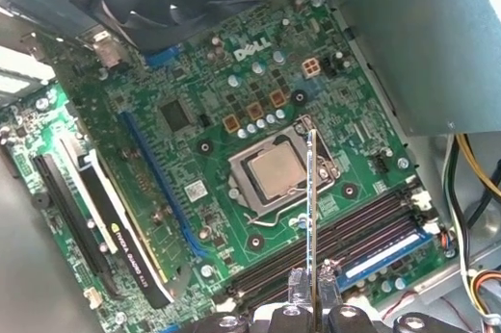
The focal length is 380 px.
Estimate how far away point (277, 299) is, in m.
0.26
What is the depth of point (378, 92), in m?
0.28
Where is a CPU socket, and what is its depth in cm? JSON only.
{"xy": [269, 169], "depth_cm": 26.5}
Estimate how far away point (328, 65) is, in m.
0.27
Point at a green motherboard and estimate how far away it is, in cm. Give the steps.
Location: (195, 128)
Opposite edges: (34, 200), (394, 131)
Apparent span = sqrt((394 - 34)**2 + (200 - 131)**2) = 367 px
True span ~ 25.1 cm
Depth = focal length * true span / apparent span = 380 * 25.1 / 367 = 26.0 cm
